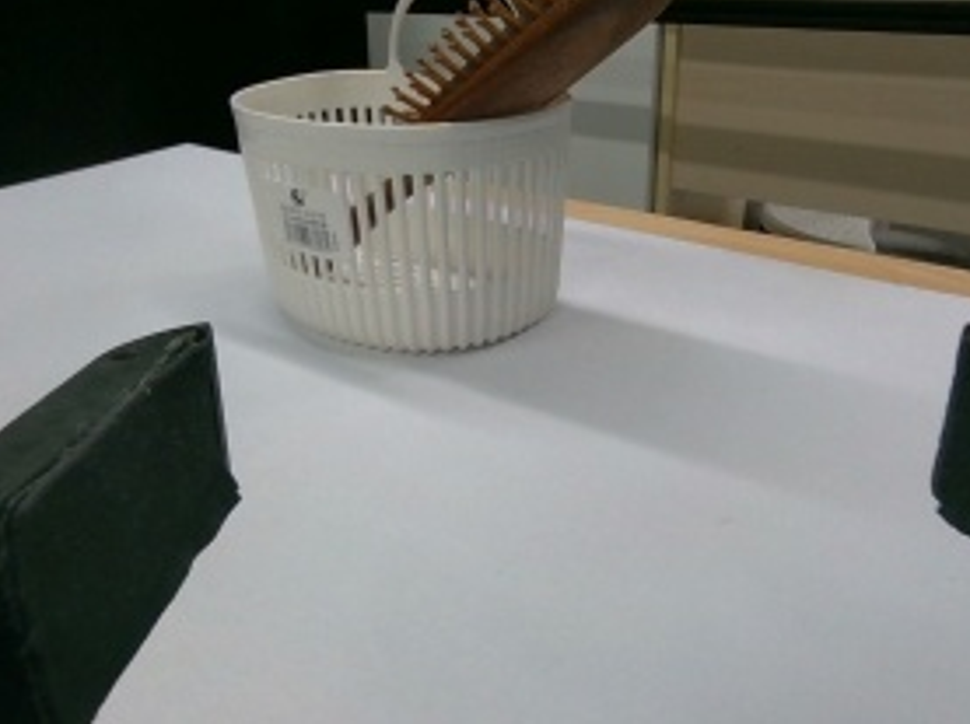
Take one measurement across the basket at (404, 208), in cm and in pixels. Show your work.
Physical span ≈ 14.2 cm
Edges: (252, 199), (570, 130)
Span in the image = √((570 − 252)² + (199 − 130)²) = 325 px
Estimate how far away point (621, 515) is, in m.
0.235
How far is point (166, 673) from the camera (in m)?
0.185
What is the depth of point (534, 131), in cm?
30.2
